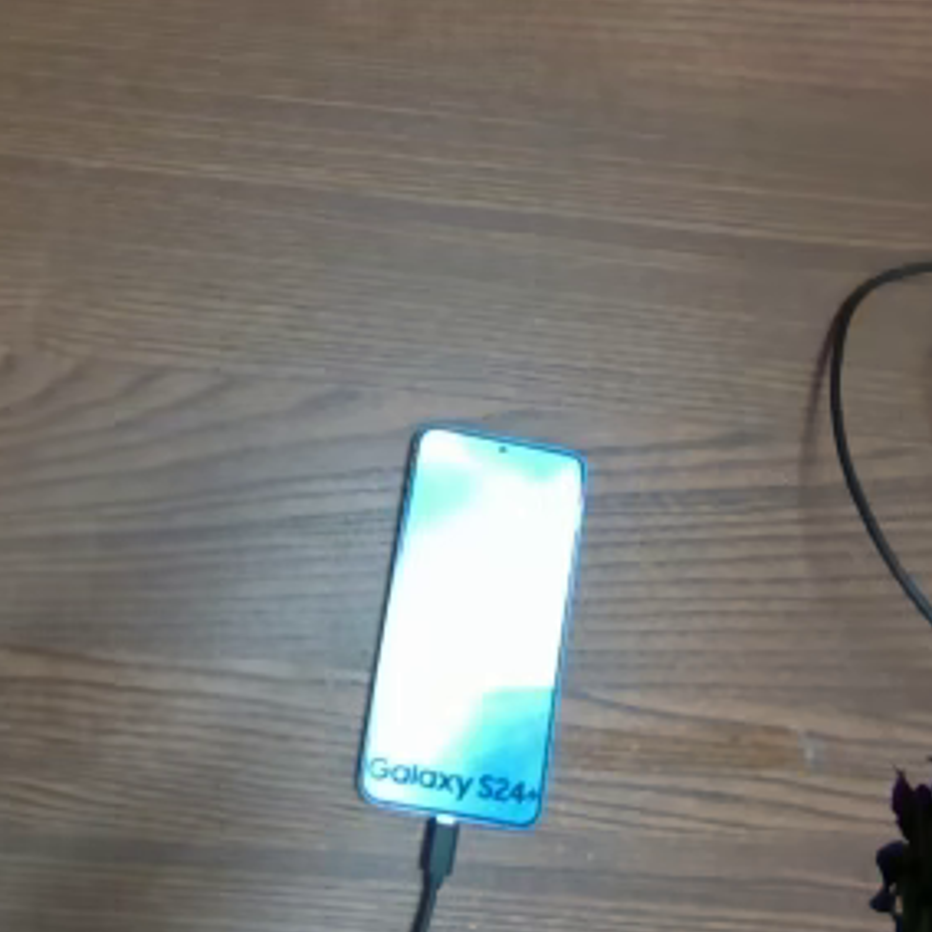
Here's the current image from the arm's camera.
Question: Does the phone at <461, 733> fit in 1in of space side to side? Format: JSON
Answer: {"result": false}

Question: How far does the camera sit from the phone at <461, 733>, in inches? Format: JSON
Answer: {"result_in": 17.1}

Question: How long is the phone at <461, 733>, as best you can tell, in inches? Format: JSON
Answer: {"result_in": 6.1}

